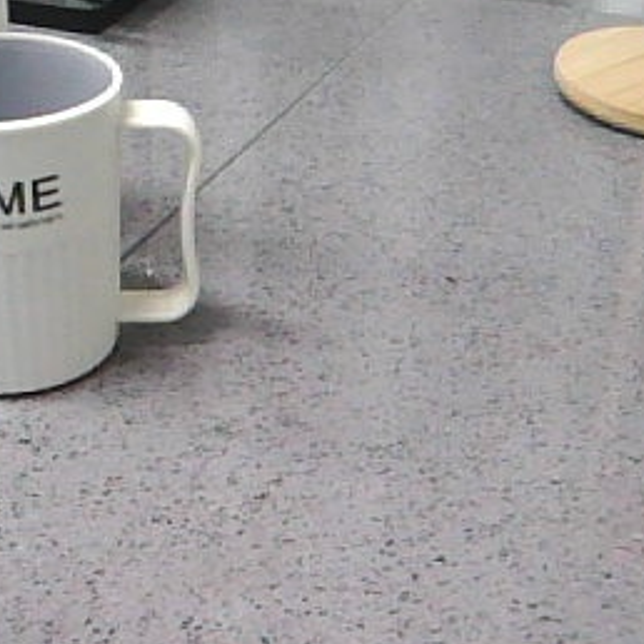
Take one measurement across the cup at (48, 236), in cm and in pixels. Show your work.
Actual size ≈ 11.9 cm
Edges: (6, 26), (77, 378)
Apparent size = √((77 − 6)² + (378 − 26)²) = 359 px
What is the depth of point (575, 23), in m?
0.72
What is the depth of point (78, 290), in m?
0.40
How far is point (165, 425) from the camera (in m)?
0.40
